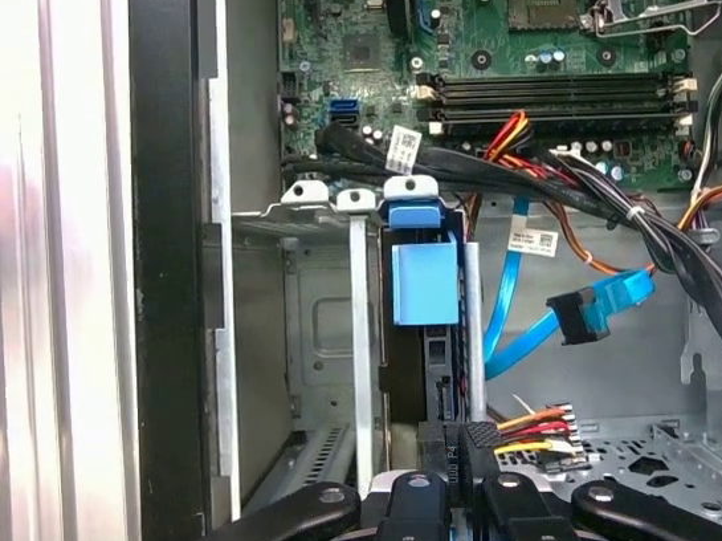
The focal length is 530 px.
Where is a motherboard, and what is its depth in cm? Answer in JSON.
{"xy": [433, 27], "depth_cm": 31.1}
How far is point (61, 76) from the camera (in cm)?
33.1
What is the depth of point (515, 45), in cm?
31.4
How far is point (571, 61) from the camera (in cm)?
31.3
